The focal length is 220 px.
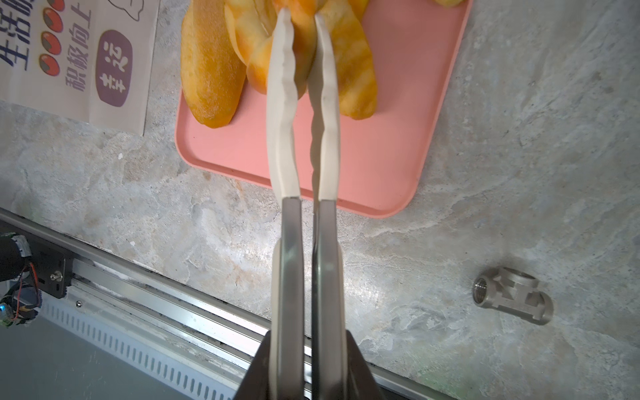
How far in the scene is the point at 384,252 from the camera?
228 mm

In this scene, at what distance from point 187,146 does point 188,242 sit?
4.35 inches

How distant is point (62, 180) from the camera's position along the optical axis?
335 mm

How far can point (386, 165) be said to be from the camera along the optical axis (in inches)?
8.56

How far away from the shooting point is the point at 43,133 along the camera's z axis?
0.336 metres

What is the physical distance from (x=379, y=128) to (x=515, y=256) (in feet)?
0.532

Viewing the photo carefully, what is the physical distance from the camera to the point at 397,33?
20.5cm

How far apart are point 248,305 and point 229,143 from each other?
0.594ft

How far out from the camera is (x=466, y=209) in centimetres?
20.7

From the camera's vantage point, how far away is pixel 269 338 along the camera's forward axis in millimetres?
78

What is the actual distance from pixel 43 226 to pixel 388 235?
517 mm

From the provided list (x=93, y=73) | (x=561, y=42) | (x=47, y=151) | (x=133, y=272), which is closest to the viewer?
(x=561, y=42)

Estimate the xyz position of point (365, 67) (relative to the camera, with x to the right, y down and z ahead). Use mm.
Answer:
(46, -110, 179)

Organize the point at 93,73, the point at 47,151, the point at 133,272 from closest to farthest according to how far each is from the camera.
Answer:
the point at 93,73 → the point at 133,272 → the point at 47,151

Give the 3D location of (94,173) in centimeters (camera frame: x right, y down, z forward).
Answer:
(-30.3, -5.8, 31.8)

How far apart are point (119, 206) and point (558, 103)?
0.488 m

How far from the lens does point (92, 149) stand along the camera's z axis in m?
0.315

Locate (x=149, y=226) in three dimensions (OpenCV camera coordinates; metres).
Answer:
(-0.212, 0.013, 0.302)

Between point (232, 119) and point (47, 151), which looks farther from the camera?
point (47, 151)

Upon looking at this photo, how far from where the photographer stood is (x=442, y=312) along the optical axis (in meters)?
0.219

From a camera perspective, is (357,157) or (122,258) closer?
(357,157)

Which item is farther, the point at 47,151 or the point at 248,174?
the point at 47,151

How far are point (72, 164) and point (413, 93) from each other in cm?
45.6
